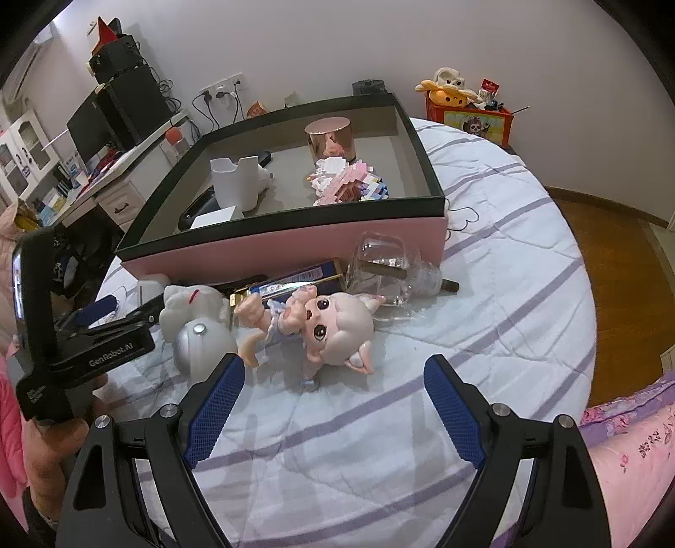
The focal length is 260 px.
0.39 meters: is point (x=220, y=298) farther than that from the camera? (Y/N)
N.
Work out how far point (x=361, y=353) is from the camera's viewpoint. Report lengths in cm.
Around 12.8 centimeters.
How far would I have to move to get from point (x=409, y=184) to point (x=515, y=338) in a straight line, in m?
I'd say 0.158 meters.
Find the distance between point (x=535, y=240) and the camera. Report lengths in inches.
About 6.4 inches.
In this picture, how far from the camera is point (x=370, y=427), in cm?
It's 12.3 centimeters away.
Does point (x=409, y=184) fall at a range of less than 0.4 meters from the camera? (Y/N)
Y.
